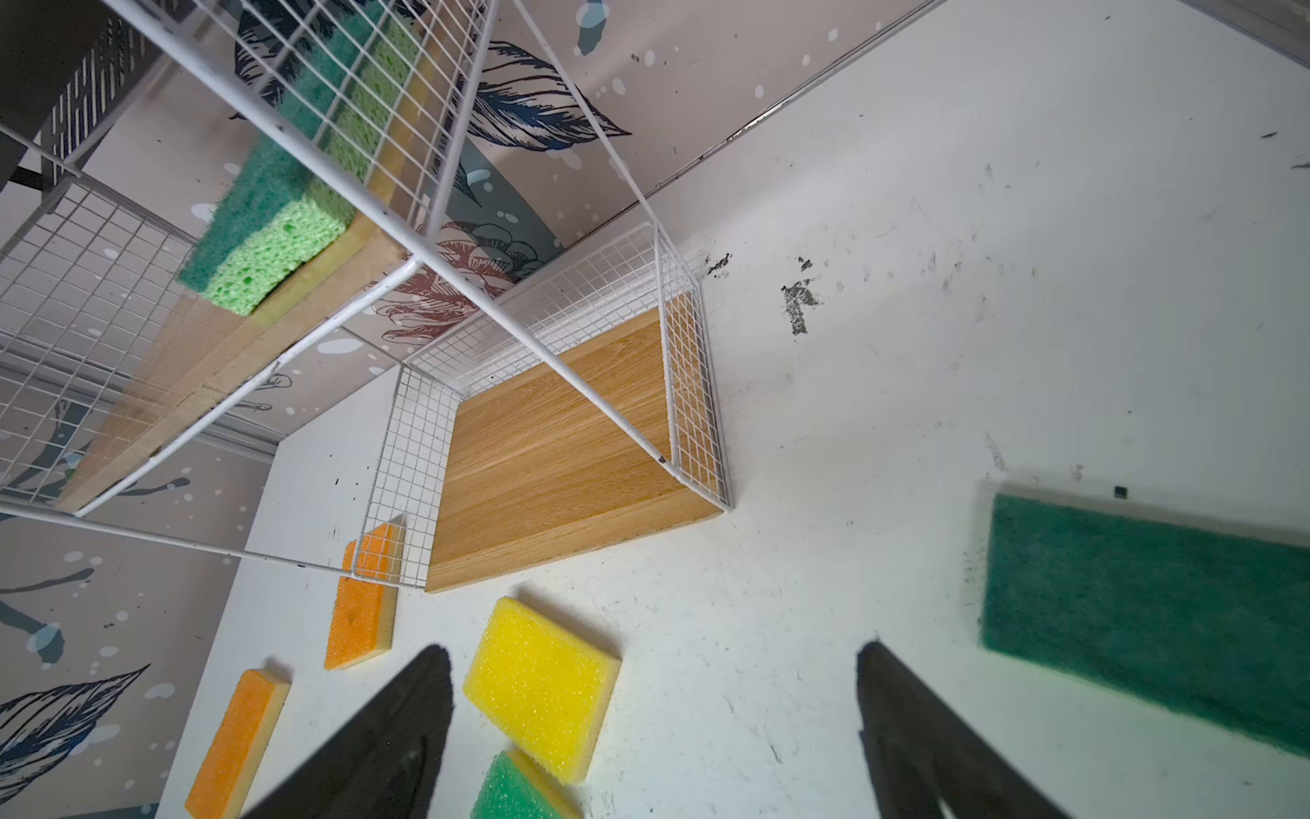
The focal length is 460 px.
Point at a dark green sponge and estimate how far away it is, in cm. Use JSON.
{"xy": [1162, 609], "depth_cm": 18.3}
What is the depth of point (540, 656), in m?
0.321
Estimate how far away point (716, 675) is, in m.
0.277
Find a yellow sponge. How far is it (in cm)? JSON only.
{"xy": [539, 684], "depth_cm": 31.3}
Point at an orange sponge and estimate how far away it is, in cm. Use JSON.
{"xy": [366, 601], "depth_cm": 44.4}
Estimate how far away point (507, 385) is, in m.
0.481
